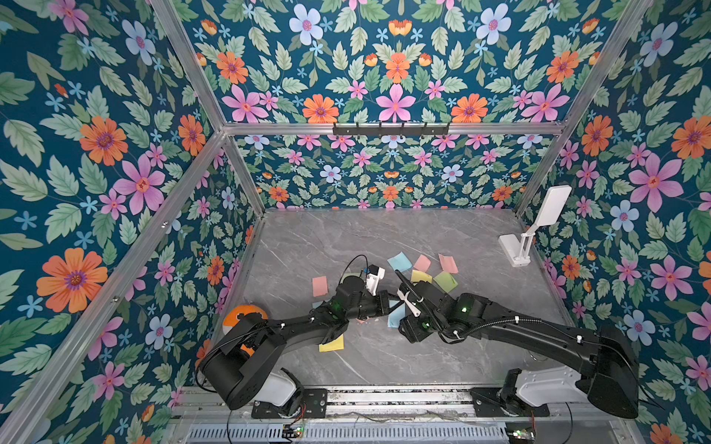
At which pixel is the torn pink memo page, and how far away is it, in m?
(422, 263), 1.048 m
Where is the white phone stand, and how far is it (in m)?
(516, 249), 1.020 m
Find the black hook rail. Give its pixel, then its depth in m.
(357, 131), 0.935 m
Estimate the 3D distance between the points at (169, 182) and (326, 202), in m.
0.597
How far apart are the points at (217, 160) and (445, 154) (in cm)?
83.7
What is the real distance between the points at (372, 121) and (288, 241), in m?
0.582
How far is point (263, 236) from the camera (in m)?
1.151
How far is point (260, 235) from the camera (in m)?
1.169
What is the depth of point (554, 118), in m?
0.938
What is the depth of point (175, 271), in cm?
76.7
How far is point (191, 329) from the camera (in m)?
0.831
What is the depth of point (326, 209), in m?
1.248
